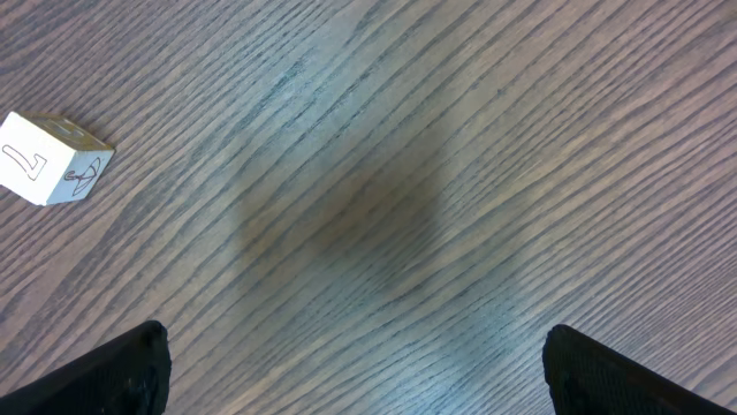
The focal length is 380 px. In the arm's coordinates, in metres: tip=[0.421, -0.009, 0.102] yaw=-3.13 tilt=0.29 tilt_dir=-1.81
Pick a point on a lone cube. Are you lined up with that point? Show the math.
Lone cube: pixel (52, 158)
Where the gripper would land: (351, 242)
Gap right in the picture ~ -0.129 m
Gap up in the picture ~ 0.045 m
Picture right, in the arm's axes = (cos(yaw), sin(yaw)) = (cos(-3.13), sin(-3.13)) = (-1.000, -0.012)
Picture up, in the arm's axes = (-sin(yaw), cos(yaw)) = (0.012, -1.000)
Move = gap right * picture right + gap up * picture up = -0.129 * (-1.000, -0.012) + 0.045 * (0.012, -1.000) = (0.130, -0.043) m
Target = tip + move = (0.421, -0.009) + (0.130, -0.043) = (0.551, -0.052) m
Length of the move = sqrt(0.130**2 + (-0.043)**2) = 0.137 m
Lined up (within 0.02 m)? 0.137 >= 0.02, so no
